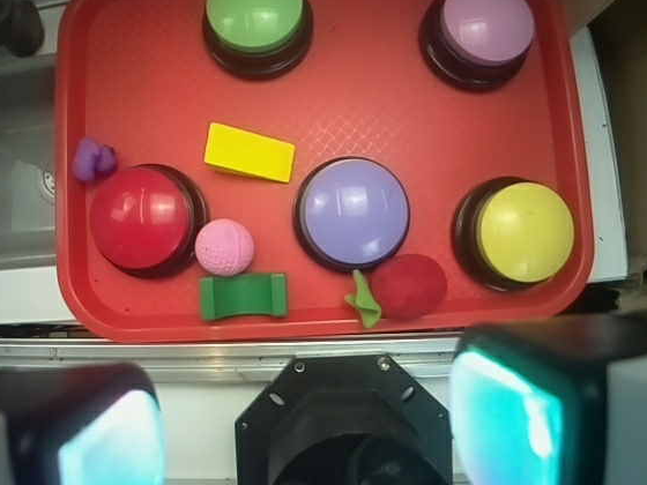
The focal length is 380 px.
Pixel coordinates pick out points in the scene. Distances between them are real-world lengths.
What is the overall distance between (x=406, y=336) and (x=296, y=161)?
0.512ft

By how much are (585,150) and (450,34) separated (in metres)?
0.137

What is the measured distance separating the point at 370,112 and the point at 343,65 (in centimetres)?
4.4

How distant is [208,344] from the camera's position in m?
0.276

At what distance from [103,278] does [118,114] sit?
0.423ft

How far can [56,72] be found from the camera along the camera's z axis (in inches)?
10.84

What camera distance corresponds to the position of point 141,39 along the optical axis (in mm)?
294

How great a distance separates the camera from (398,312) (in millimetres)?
258

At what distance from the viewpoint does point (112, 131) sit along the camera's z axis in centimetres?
28.7

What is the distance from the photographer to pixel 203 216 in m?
0.277

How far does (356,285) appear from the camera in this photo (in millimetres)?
285

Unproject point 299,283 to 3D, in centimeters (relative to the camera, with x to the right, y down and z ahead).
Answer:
(-1.8, 3.1, 28.5)

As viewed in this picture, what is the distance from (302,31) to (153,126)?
0.441 feet

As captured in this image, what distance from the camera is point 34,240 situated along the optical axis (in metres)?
0.283

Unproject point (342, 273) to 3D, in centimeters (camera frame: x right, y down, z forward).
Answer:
(1.4, 2.3, 28.6)

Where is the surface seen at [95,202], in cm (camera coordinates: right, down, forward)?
(-16.2, -2.9, 26.0)

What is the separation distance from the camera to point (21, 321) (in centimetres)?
27.8

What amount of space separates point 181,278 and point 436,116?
0.233 metres
